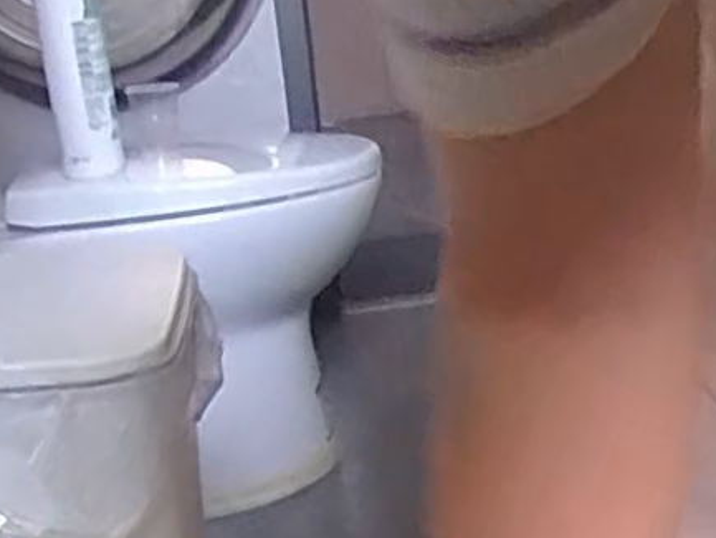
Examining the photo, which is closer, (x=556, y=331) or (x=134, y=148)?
(x=556, y=331)

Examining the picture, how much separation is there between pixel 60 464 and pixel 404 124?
5.041 feet

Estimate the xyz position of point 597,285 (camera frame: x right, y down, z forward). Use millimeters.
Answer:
(68, 5, 311)

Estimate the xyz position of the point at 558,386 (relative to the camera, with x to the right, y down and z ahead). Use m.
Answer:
(0.057, 0.034, 0.311)

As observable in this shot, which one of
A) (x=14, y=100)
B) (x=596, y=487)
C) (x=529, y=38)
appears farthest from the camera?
(x=14, y=100)

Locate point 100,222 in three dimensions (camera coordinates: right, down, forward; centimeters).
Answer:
(-30.7, -5.5, 128.2)

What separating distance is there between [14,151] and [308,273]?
1.473 feet

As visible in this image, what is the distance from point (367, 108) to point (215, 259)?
72.3 centimetres

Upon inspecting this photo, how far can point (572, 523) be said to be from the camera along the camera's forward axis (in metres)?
0.308

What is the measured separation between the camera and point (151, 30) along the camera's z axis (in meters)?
1.710

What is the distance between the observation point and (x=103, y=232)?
1.275 meters

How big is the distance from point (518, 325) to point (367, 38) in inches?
68.95

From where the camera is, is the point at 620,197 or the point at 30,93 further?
the point at 30,93

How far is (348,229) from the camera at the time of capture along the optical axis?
151.7 centimetres

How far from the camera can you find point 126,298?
4.116ft

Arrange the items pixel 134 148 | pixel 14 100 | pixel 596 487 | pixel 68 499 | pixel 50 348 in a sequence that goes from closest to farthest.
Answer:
1. pixel 596 487
2. pixel 68 499
3. pixel 50 348
4. pixel 134 148
5. pixel 14 100

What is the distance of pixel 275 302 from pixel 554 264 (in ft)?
3.671

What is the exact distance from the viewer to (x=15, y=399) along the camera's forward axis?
540mm

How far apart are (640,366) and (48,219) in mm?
1041

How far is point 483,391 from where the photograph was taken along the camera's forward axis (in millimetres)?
323

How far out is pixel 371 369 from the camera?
5.121 feet

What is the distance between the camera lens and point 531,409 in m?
0.313
